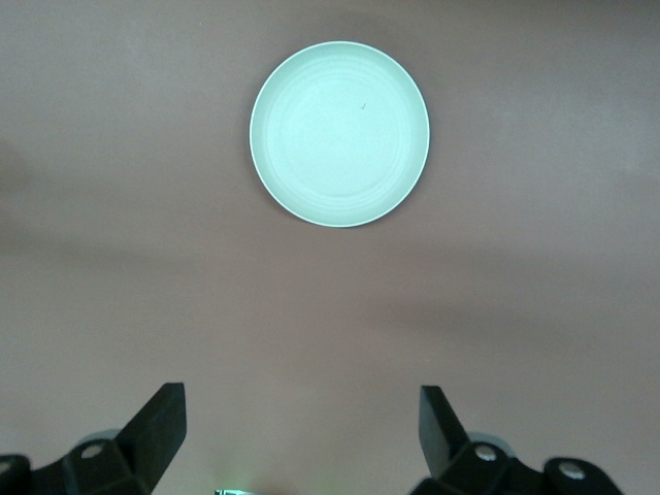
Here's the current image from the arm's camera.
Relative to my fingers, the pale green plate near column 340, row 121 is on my right.
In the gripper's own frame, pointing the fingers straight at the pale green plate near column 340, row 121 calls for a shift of 2.5 cm right and 18.3 cm up.
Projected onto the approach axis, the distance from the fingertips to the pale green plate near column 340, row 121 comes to 37.7 cm.
